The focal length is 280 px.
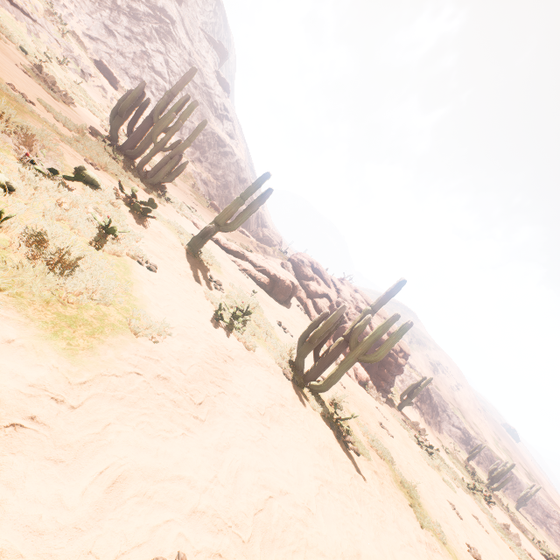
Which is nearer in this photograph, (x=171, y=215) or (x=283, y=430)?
(x=283, y=430)

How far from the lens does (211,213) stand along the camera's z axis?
24.1 meters

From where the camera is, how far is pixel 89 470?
1914 millimetres

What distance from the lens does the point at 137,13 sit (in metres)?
38.8

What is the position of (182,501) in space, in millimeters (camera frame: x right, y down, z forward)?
(-785, 1786, 2254)

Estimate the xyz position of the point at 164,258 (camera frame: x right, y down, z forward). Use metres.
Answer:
(-2.76, -0.51, 6.67)

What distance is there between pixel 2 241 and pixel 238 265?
11415mm

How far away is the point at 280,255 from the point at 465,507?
64.7 ft

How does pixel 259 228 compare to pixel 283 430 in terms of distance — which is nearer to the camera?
pixel 283 430

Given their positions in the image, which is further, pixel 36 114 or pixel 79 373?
pixel 36 114

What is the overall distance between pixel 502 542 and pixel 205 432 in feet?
50.9

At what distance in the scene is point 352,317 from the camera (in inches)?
755

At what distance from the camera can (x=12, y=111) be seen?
5.21 metres

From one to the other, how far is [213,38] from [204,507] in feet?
252

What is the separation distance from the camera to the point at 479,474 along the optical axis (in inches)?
1460

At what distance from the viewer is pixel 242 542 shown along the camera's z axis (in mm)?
2379

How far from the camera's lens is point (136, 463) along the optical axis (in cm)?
220

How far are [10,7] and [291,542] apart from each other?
2825 centimetres

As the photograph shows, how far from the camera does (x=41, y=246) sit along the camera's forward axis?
10.7 feet

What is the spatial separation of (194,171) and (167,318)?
3611 cm

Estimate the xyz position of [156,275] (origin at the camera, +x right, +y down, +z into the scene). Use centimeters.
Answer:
(-241, -9, 545)

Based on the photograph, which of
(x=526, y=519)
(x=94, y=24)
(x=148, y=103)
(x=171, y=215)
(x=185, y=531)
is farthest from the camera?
(x=526, y=519)

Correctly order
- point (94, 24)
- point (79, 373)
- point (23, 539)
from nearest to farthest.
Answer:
point (23, 539)
point (79, 373)
point (94, 24)
